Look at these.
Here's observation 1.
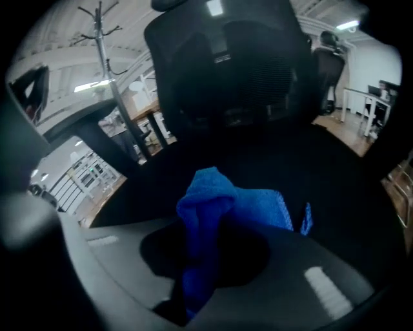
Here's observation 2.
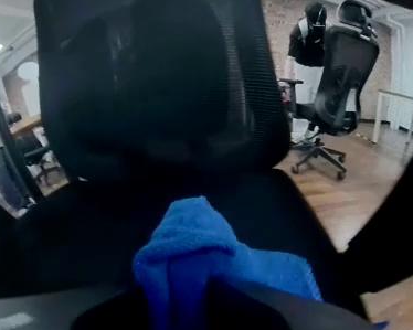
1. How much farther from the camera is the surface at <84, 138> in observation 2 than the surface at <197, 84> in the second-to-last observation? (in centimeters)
5.2
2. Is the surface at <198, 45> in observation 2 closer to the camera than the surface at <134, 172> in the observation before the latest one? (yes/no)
Yes.
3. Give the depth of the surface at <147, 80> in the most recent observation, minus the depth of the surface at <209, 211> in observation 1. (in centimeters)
14.0
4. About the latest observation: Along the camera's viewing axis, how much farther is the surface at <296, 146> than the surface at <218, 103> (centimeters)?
125.6
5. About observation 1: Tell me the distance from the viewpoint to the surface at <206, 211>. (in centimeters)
8.1
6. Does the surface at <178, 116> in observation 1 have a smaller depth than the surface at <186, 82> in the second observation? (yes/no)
No.
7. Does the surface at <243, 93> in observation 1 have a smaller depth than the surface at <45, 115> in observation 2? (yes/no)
Yes.
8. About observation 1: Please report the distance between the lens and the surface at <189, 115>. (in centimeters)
27.5
